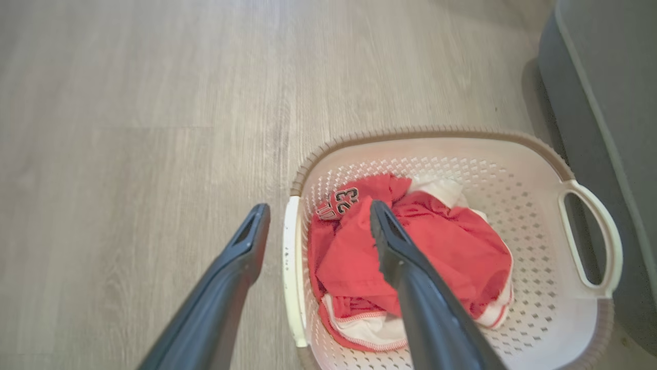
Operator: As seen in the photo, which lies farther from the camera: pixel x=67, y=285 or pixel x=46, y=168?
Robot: pixel x=46, y=168
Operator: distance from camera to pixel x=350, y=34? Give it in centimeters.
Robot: 49.5 centimetres
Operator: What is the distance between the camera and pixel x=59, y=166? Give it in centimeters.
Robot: 37.0 centimetres
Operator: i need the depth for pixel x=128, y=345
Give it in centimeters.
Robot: 29.6 centimetres
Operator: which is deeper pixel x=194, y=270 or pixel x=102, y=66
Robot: pixel x=102, y=66
